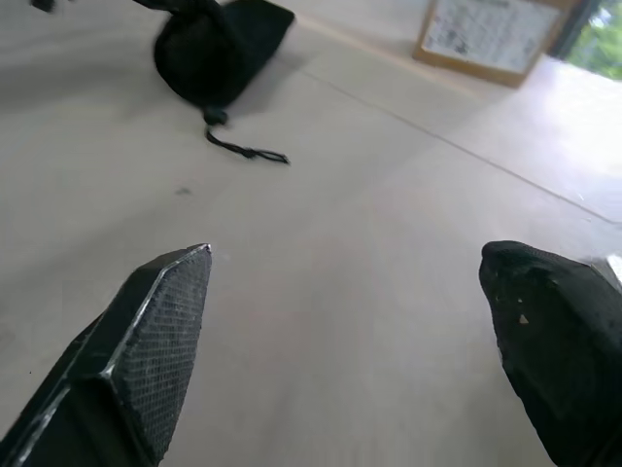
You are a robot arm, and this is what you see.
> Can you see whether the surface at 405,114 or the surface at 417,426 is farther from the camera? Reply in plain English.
Of the surface at 405,114 and the surface at 417,426, the camera is farther from the surface at 405,114.
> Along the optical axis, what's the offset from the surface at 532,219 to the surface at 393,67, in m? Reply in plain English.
The surface at 393,67 is more remote from the camera than the surface at 532,219 by 0.164 m.
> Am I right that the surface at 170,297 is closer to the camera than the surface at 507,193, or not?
Yes
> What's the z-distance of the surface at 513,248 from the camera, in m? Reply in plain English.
The distance from the camera to the surface at 513,248 is 0.087 m.
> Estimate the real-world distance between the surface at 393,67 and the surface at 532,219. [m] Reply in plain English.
From the surface at 393,67 to the surface at 532,219 it is 0.243 m.
